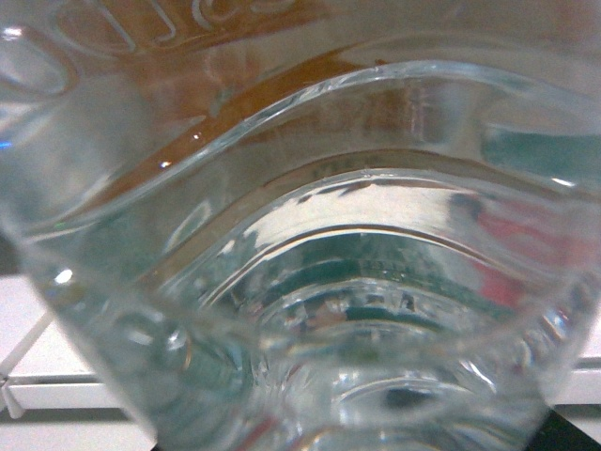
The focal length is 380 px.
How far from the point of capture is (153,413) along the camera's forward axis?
0.192 metres

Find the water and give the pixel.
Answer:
(310, 243)
